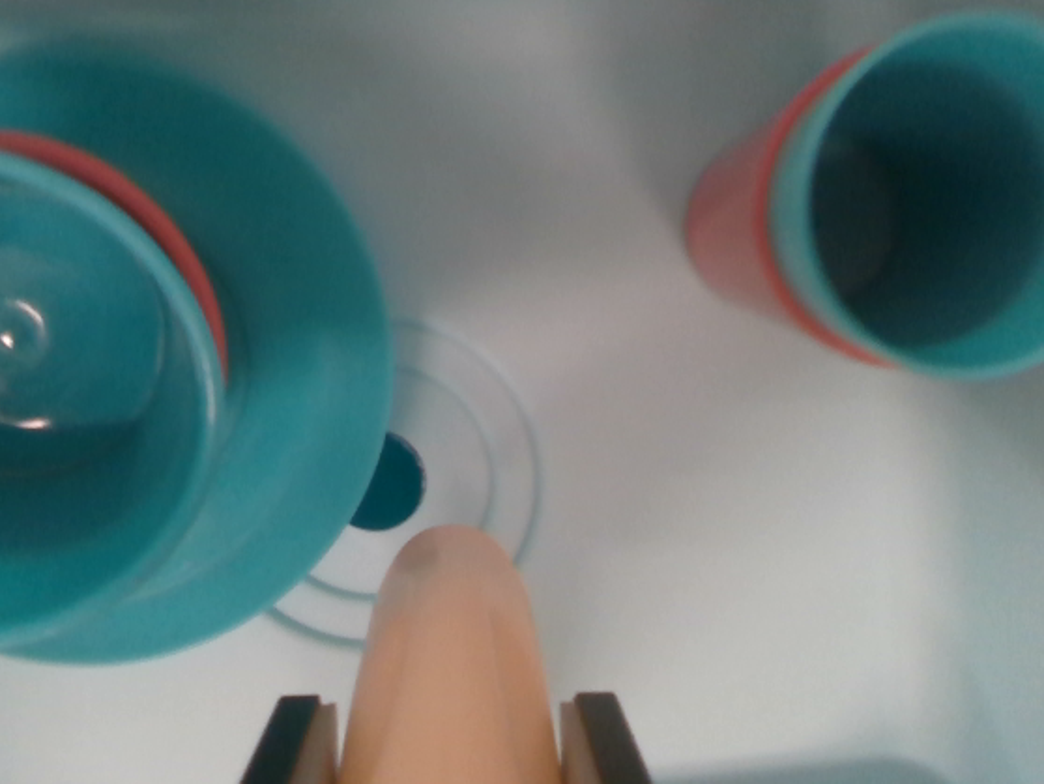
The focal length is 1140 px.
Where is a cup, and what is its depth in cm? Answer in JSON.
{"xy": [876, 221], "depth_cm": 18.5}
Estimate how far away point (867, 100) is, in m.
0.160
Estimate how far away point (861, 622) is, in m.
0.211
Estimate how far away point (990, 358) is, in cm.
13.8
